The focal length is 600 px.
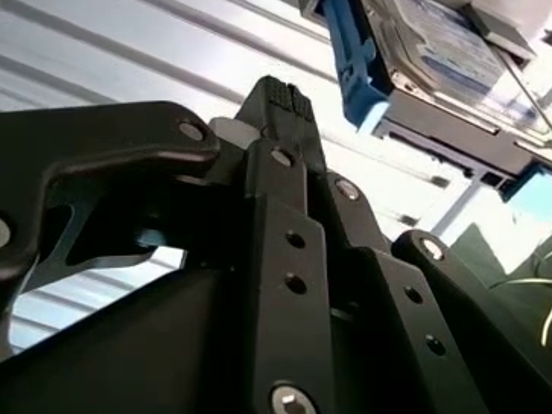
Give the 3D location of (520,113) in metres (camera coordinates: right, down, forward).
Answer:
(0.101, -0.039, 0.252)

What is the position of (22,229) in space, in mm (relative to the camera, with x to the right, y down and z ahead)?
(-32, 3, 73)

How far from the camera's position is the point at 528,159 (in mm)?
233

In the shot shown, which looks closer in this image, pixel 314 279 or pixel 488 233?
pixel 314 279

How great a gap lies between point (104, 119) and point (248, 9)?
0.27 meters

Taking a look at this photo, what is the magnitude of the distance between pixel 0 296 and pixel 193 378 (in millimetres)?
25

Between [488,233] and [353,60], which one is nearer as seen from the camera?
[353,60]

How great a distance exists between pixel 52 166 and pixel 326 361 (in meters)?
0.05

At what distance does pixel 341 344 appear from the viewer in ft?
0.30

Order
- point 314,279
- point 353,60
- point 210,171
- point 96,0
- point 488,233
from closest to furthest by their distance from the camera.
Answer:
point 314,279, point 210,171, point 353,60, point 96,0, point 488,233

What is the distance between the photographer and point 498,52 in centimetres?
31.2

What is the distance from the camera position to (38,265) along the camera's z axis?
3.63 inches

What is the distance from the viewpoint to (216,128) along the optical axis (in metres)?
0.13

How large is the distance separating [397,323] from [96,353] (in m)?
0.04

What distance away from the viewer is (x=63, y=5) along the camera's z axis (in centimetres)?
34.3

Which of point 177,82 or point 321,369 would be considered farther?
point 177,82

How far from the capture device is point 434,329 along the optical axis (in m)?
0.09

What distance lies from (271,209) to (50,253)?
1.41 inches

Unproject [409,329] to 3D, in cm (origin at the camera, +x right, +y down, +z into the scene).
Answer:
(1.9, 1.7, 8.9)

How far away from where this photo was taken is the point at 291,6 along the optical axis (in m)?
0.35

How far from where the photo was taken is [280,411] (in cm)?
6.6

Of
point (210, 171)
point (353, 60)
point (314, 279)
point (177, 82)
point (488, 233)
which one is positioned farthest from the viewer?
point (488, 233)

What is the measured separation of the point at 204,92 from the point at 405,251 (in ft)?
0.93
